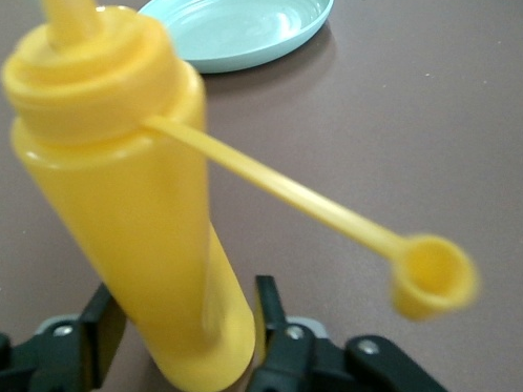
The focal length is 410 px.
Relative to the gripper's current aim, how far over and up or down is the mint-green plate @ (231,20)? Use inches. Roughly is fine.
right: 1 inch, then up: 6 inches
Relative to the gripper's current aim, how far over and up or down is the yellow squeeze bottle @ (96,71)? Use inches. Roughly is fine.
left: 0 inches, then up: 3 inches
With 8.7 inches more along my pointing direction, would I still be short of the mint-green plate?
yep
